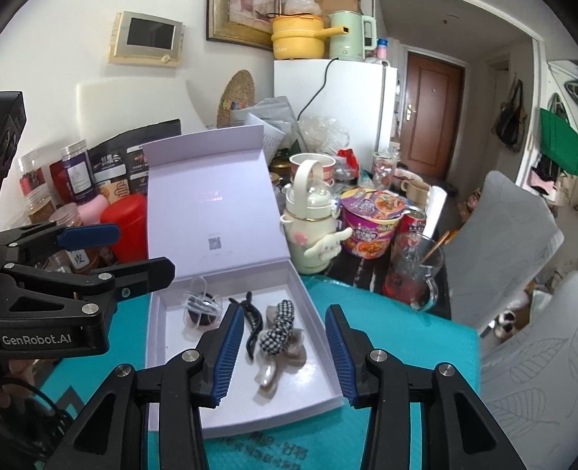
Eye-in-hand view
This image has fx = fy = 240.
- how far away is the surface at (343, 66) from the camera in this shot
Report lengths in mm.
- It's roughly 722 mm from the lens.
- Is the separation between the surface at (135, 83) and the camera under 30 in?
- Yes.
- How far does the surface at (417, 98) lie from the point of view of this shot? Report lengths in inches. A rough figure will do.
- Its depth is about 106 in.
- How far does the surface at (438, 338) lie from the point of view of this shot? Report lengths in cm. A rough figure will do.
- Around 28 cm.
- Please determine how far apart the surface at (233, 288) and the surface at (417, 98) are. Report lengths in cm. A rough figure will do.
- Estimated: 373 cm.
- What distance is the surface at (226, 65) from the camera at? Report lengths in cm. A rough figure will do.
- It's about 67 cm away.
